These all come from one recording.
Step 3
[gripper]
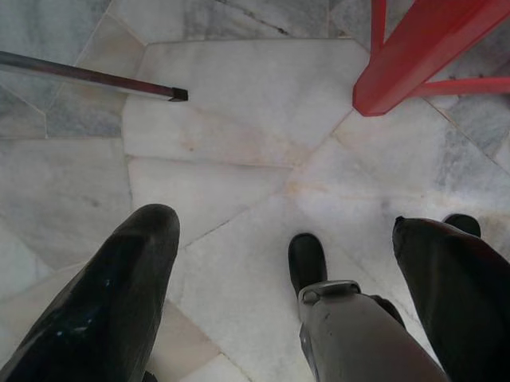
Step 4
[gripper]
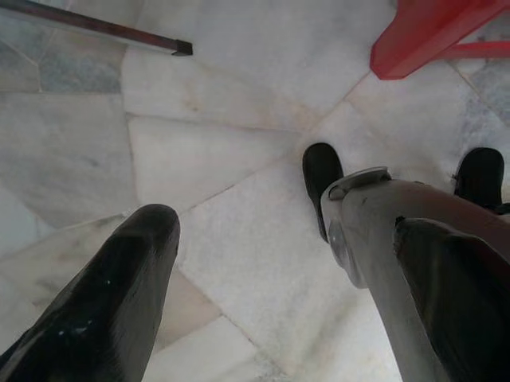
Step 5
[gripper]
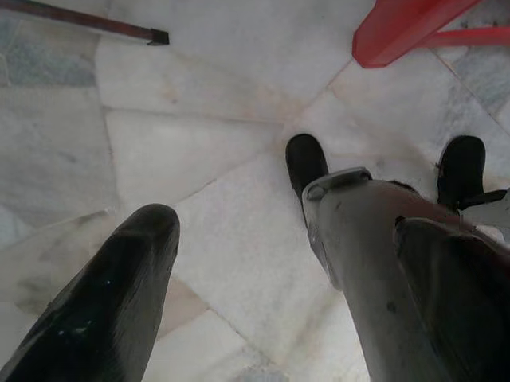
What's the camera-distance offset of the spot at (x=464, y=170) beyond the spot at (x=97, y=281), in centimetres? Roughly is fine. Approx. 51cm
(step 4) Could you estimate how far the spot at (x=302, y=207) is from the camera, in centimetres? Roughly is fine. Approx. 63cm
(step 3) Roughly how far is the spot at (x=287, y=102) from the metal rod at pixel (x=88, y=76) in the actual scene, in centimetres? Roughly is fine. Approx. 35cm
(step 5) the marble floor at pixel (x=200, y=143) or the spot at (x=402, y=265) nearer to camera The spot at (x=402, y=265)
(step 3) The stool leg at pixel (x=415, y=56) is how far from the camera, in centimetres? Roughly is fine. Approx. 39cm
